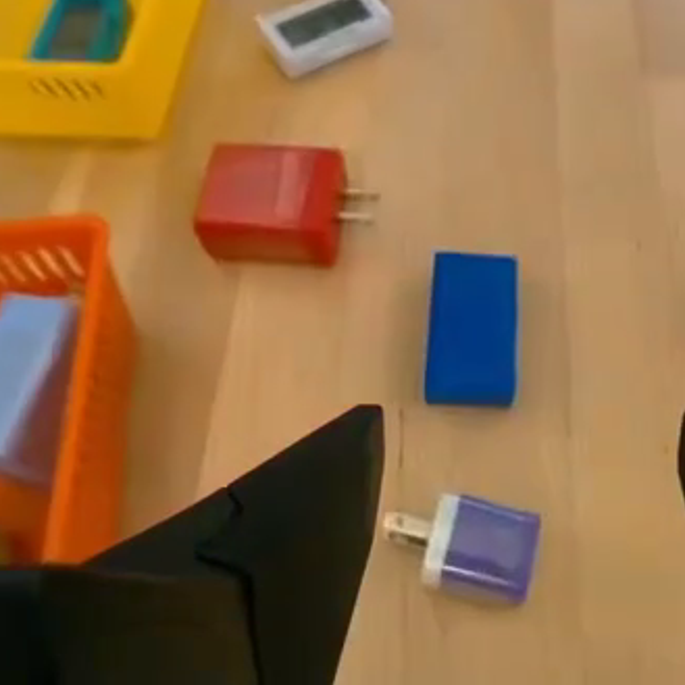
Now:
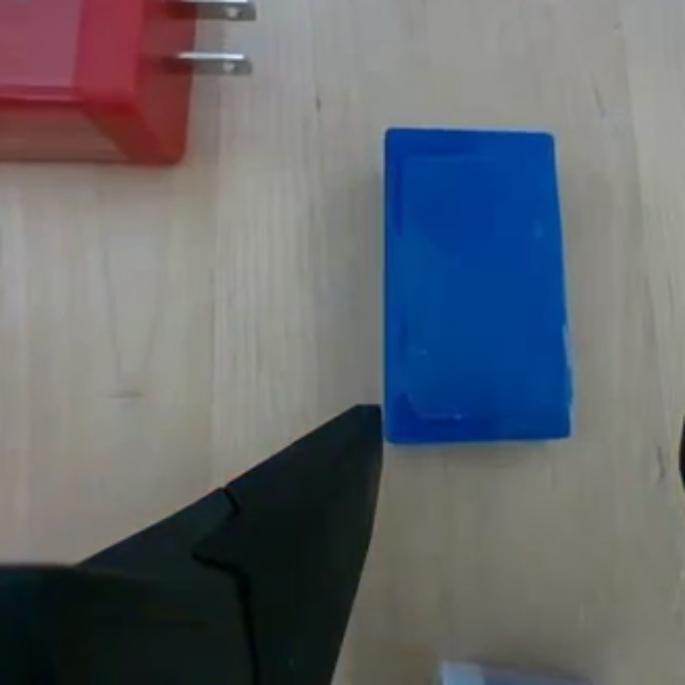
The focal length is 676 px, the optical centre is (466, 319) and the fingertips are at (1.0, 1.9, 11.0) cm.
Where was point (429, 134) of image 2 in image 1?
[456, 255]
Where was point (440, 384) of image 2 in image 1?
[450, 376]
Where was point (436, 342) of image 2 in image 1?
[450, 354]
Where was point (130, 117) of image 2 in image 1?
[321, 239]
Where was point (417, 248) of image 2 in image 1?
[445, 311]
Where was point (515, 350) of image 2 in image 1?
[488, 359]
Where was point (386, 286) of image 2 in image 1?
[429, 325]
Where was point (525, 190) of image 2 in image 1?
[500, 284]
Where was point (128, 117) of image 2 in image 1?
[320, 239]
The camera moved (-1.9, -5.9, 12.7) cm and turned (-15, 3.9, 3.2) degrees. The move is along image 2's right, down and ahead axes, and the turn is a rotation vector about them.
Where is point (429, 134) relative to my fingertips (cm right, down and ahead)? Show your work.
Match in image 1: (456, 255)
Lens distortion: small
With the camera's turn undone = (456, 255) rotated by (15, -3.9, -3.2) degrees = (399, 69)
Parallax in y = 69 - 134 = -65 px
Pixels from centre = 69 - 319 = -250 px
Depth = (focal length * move down - pixels from centre * move ahead) / parallax = (676 * (-5.9) - (-250) * 12.7) / (-65) = (-3988.4 - (-3175)) / (-65) = -813.4 / (-65) = 12.5 cm
Right of the camera = (x - centre x) * depth / focal length = (429 - 466) * 12.5 / 676 = -0.7 cm
Down from the camera = (y - centre y) * depth / focal length = (134 - 319) * 12.5 / 676 = -3.4 cm
Offset = (right, down, depth) - fingertips = (-0.7, -3.4, 12.5) - (1.0, 1.9, 11.0) = (-1.7, -5.3, 1.5) cm
Between the fingers? no
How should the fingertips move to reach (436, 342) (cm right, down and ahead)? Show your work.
Match in image 1: (450, 354)
Lens distortion: small
With the camera's turn undone = (450, 354) rotated by (15, -3.9, -3.2) degrees = (400, 177)
Parallax in y = 177 - 342 = -165 px
Pixels from centre = 177 - 319 = -142 px
Depth = (focal length * move down - pixels from centre * move ahead) / parallax = (676 * (-5.9) - (-142) * 12.7) / (-165) = (-3988.4 - (-1803.4)) / (-165) = -2185 / (-165) = 13.2 cm
Right of the camera = (x - centre x) * depth / focal length = (436 - 466) * 13.2 / 676 = -0.6 cm
Down from the camera = (y - centre y) * depth / focal length = (342 - 319) * 13.2 / 676 = 0.4 cm
Offset = (right, down, depth) - fingertips = (-0.6, 0.4, 13.2) - (1.0, 1.9, 11.0) = (-1.6, -1.5, 2.2) cm
Between the fingers? no
